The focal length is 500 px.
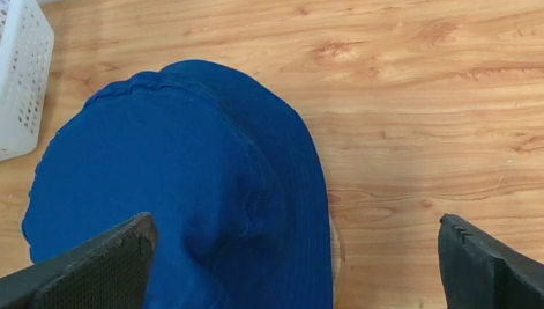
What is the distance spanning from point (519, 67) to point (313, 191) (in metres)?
0.263

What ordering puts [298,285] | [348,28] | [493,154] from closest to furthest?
[298,285]
[493,154]
[348,28]

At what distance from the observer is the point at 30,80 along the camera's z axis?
62.6 centimetres

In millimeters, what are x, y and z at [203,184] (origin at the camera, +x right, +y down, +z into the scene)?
(-34, 15, 259)

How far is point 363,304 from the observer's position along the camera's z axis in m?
0.417

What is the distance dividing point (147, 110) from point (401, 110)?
0.281 meters

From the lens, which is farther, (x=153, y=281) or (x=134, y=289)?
(x=153, y=281)

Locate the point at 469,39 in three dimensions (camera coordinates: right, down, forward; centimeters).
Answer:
(20.3, -11.7, 49.4)

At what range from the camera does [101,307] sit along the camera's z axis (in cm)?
11.3

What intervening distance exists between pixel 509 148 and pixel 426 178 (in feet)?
0.259

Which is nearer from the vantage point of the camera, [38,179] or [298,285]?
[38,179]

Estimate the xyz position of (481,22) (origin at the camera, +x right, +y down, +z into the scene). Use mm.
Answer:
(217, -137, 498)

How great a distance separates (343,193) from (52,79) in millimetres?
435

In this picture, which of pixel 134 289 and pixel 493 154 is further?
pixel 493 154

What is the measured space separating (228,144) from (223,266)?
6.7cm

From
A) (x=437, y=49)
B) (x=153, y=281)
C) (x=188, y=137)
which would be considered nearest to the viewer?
(x=153, y=281)

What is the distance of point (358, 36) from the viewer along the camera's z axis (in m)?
0.542

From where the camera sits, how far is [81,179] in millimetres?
279

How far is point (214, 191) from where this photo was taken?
0.259 metres

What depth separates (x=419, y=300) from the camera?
402 mm

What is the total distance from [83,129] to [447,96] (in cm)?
33.4

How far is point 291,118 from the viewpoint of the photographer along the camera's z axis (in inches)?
13.49

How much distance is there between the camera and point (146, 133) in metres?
0.278
